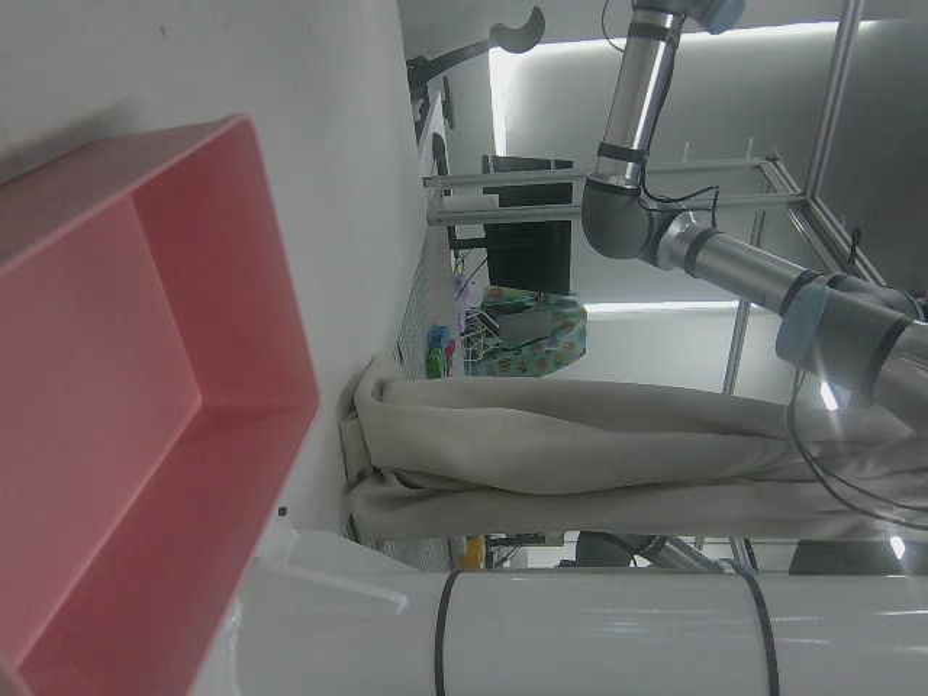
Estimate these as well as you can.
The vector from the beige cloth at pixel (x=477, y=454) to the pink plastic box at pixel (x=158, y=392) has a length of 0.48 metres.
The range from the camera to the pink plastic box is 0.50 metres.
